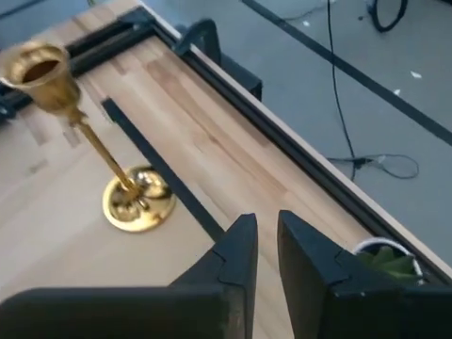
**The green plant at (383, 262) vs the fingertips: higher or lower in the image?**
lower

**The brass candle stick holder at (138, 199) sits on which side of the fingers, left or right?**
left

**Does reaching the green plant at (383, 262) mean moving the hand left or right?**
right

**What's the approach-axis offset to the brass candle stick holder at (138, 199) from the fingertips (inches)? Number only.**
5.8

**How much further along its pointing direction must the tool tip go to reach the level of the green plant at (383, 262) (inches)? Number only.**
6.4

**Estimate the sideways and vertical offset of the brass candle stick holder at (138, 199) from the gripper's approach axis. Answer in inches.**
left: 3.9; down: 2.5

